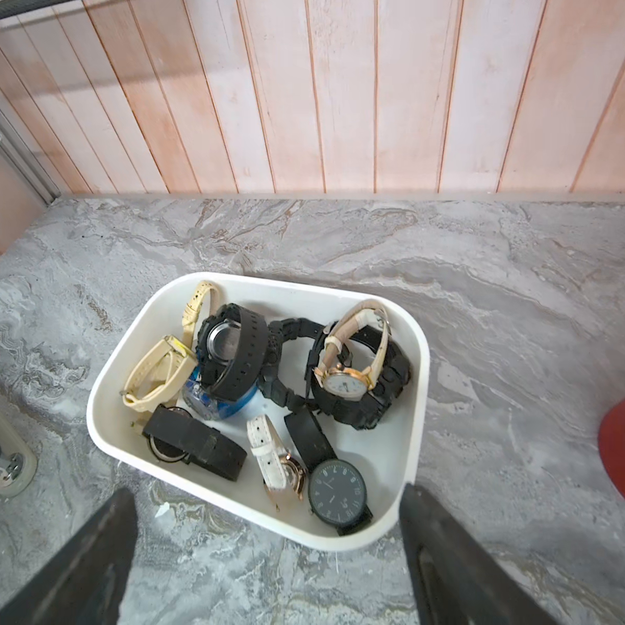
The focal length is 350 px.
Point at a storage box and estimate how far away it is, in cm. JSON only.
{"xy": [381, 450], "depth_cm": 26.0}
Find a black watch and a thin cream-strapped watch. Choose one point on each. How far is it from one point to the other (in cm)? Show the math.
Black watch: at (360, 413), depth ≈ 24.7 cm
Thin cream-strapped watch: at (342, 380), depth ≈ 23.7 cm
Offset in the image plane ≈ 2.7 cm
Depth offset = 24.7 - 23.7 = 1.0 cm
Straight-line distance = √(offset in the image plane² + depth offset²) = √(2.7² + 1.0²) = 2.9 cm
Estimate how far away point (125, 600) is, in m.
0.26
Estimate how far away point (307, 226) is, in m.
0.45
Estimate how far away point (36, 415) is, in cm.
37.7
